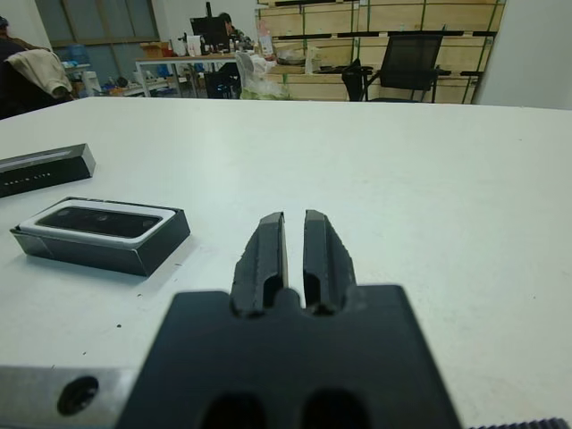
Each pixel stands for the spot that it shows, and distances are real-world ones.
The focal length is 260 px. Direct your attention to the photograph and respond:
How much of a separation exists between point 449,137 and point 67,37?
4826 millimetres

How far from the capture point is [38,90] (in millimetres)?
1482

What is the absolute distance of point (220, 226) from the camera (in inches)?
8.18

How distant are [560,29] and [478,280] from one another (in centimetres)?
274.5

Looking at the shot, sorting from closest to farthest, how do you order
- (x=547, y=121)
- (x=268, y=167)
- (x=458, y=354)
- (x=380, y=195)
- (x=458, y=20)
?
1. (x=458, y=354)
2. (x=380, y=195)
3. (x=268, y=167)
4. (x=547, y=121)
5. (x=458, y=20)

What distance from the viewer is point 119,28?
3721mm

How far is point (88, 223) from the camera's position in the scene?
0.578 ft

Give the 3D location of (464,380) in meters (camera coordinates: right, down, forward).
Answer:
(0.071, 0.063, 0.110)

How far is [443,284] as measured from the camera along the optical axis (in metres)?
0.154

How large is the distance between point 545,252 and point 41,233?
0.330 m

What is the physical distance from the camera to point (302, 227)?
20.4 centimetres

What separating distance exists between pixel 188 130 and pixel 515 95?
2.608 metres

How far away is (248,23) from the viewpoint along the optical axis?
3.385 metres

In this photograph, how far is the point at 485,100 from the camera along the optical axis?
2.115 m

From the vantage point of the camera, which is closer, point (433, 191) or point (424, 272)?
point (424, 272)

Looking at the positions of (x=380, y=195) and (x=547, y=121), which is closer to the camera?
(x=380, y=195)

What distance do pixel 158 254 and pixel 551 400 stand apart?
21.0 cm

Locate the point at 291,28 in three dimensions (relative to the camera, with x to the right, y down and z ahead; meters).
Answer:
(-0.033, -1.858, 2.437)

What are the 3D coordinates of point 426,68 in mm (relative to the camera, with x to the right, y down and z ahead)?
(975, -1196, 1957)

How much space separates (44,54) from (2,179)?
191.8 cm

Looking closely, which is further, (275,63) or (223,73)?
(223,73)

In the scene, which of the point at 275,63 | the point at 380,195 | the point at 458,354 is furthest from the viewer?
the point at 275,63

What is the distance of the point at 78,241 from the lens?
162mm
